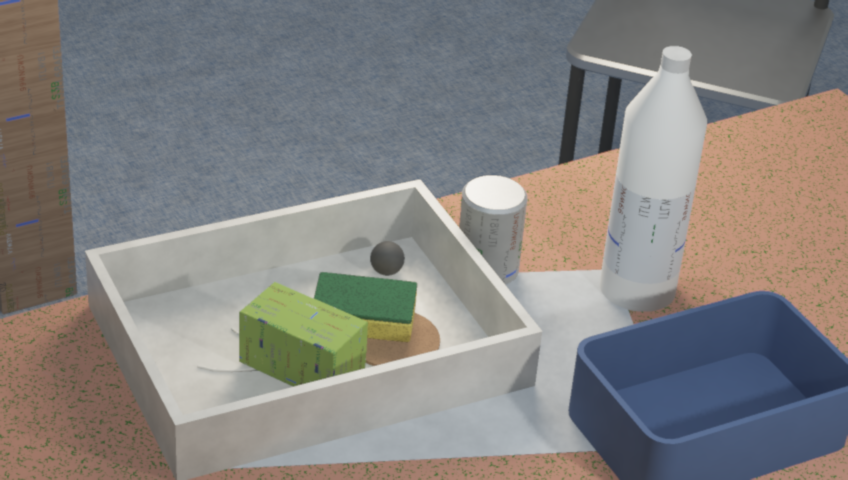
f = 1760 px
the can at (x=495, y=222) camera depth: 195 cm
viewer distance to the bottle at (x=654, y=188): 189 cm
depth reading for the surface at (x=603, y=356): 183 cm
camera-to-sponge at (x=372, y=302) distance: 191 cm
estimated depth of the box at (x=299, y=337): 180 cm
